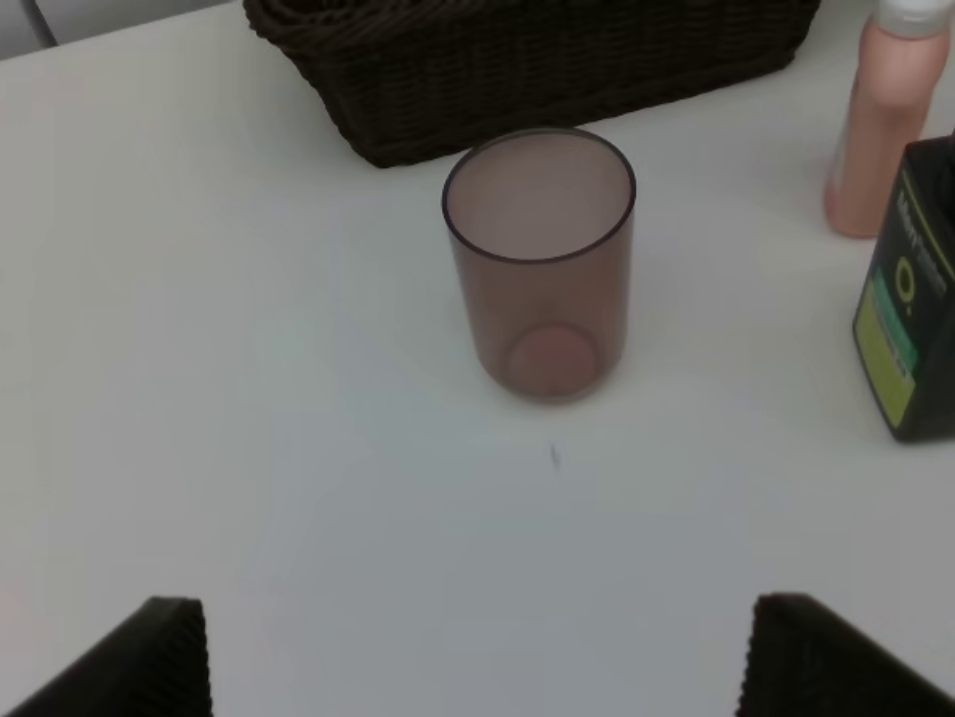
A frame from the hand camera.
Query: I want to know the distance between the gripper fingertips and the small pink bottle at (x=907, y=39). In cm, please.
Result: 32.2 cm.
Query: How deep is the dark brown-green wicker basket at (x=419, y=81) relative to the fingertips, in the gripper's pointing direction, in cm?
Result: 35.5 cm.
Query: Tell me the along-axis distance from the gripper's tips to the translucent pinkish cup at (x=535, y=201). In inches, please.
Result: 10.6 in.
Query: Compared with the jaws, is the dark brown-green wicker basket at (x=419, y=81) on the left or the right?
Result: Left.
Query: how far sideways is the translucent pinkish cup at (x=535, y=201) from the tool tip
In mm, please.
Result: Right by 31 mm.
